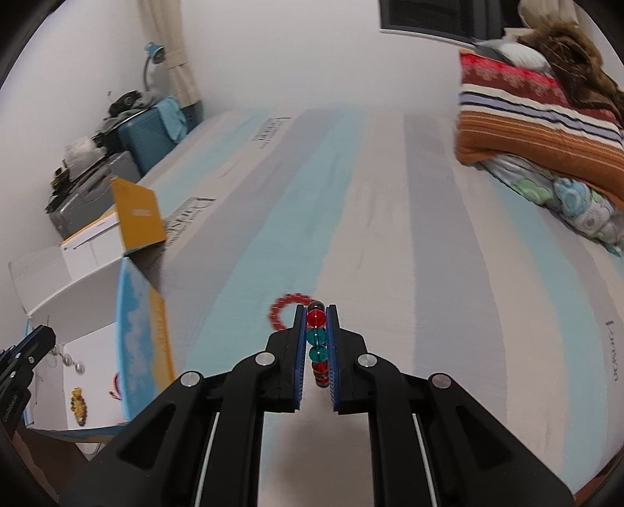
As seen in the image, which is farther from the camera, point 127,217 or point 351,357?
point 127,217

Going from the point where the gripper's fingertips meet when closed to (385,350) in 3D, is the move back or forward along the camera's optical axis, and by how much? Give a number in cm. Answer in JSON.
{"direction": "forward", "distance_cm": 15.4}

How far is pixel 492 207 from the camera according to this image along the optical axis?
492mm

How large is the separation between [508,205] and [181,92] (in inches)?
57.06

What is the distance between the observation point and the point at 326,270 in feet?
1.268

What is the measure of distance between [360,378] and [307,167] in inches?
25.34

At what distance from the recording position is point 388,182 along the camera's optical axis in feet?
1.876

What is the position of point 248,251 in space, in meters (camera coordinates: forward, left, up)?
(0.427, 0.128, 0.005)

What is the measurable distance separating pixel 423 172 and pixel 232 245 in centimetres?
53.8

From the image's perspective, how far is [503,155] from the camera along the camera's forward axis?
527 millimetres

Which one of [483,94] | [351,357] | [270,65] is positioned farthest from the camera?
[270,65]

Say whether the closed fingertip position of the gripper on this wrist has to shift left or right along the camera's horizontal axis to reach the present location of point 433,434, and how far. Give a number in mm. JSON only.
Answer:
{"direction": "right", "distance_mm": 31}

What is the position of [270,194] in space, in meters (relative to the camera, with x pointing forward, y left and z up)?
(0.565, 0.118, 0.145)

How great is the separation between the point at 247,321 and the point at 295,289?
0.087m

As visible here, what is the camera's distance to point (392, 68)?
2.547 ft

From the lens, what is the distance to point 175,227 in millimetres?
506

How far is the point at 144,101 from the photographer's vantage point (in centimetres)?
74.1

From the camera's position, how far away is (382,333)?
30.1 cm

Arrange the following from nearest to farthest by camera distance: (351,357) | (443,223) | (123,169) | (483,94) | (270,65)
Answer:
(351,357)
(443,223)
(483,94)
(123,169)
(270,65)

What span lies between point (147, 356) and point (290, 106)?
115.7 cm

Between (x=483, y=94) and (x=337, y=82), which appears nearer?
(x=483, y=94)

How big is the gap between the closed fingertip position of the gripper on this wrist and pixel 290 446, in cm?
20.0

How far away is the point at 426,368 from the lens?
0.258 meters

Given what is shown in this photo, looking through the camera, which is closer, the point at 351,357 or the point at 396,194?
the point at 351,357

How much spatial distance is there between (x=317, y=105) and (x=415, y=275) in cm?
97.2

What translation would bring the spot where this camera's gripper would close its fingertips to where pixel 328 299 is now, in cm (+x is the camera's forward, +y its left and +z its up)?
(21.7, -1.4, -2.9)

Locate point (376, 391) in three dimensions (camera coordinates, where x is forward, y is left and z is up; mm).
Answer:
(60, -17, -39)
